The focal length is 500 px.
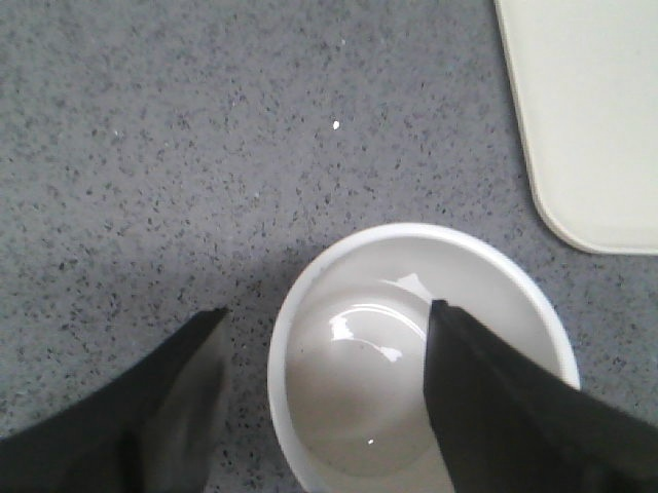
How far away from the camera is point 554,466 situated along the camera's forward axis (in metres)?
0.065

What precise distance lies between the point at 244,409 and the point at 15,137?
0.171 meters

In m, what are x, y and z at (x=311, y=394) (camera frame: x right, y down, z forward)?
(-0.008, 0.076, 0.223)

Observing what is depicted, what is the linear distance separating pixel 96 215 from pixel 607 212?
0.867 feet

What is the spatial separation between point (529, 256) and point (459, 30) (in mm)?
149

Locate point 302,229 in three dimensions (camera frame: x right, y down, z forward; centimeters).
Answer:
(-1.3, 0.3, 25.1)

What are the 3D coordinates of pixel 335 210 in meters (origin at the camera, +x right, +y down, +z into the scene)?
(0.003, -0.007, 0.258)

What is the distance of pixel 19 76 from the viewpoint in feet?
0.853

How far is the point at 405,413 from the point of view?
0.742ft

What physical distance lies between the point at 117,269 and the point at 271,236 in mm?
72

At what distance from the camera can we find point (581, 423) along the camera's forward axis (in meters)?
0.069

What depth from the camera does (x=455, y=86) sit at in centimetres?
29.9

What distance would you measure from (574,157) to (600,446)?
0.258 m

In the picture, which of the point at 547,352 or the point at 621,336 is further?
the point at 621,336

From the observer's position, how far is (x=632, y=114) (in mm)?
308

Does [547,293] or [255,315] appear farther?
[547,293]

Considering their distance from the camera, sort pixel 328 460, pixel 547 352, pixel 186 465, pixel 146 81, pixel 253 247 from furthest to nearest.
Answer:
1. pixel 146 81
2. pixel 253 247
3. pixel 328 460
4. pixel 547 352
5. pixel 186 465

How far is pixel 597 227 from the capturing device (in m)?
0.273

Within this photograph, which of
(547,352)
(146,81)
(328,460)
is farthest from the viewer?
(146,81)

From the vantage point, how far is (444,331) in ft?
0.341

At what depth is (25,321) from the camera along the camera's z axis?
217 millimetres

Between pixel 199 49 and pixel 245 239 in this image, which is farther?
pixel 199 49

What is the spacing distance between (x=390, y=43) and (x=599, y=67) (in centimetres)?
13.5
